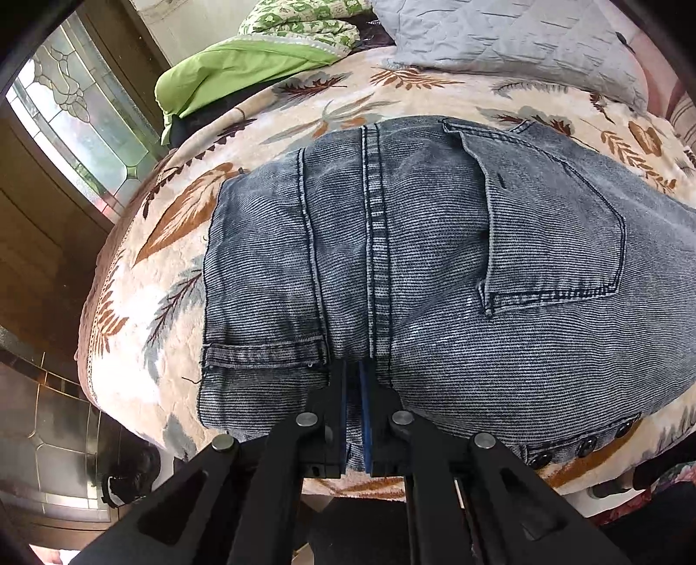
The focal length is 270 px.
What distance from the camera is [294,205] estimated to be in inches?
5.11

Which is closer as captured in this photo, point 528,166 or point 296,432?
point 296,432

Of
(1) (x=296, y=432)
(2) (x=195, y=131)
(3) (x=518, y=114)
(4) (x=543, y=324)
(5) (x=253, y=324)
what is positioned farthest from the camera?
(2) (x=195, y=131)

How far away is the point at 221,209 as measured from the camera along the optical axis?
15.1 cm

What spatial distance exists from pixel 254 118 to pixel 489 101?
0.361 meters

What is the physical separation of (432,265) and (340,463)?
0.083 m

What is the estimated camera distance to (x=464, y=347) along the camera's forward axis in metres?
0.100

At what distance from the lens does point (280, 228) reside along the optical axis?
0.128m

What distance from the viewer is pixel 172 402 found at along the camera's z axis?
0.161 meters

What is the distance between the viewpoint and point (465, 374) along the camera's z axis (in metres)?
0.098

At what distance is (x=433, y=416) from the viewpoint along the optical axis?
10.0 centimetres

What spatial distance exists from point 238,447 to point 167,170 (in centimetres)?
43.9

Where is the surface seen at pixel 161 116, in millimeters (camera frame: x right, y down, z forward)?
(-674, -665, 619)

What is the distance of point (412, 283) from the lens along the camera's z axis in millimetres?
110

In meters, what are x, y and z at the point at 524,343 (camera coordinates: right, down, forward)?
(0.075, 0.019, 0.094)

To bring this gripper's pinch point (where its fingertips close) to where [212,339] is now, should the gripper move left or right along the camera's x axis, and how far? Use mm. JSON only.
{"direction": "left", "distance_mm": 69}

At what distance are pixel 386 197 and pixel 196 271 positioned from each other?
6.59 inches

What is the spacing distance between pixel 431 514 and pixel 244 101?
0.519 m

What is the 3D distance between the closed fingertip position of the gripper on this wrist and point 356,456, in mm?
44

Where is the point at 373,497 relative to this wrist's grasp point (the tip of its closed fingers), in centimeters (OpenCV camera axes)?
(1.6, 8.9, 0.2)

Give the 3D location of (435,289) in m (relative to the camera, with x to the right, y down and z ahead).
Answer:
(0.037, -0.004, 0.108)

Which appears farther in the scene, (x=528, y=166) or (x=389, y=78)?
(x=389, y=78)

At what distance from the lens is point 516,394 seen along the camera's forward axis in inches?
3.57

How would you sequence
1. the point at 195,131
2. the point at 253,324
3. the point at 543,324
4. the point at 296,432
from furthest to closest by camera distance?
the point at 195,131 → the point at 253,324 → the point at 543,324 → the point at 296,432

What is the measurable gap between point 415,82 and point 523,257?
0.373m

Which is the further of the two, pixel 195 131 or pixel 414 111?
pixel 195 131

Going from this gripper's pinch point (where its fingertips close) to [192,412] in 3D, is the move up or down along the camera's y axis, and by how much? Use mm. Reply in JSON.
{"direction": "down", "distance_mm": 46}
